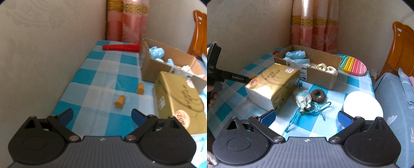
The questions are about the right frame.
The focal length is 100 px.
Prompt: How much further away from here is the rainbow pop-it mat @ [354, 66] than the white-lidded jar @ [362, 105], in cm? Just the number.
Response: 26.1

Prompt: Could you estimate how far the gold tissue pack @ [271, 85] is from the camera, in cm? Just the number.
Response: 21.5

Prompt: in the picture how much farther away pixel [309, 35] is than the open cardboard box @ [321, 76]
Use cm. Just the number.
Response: 24.2

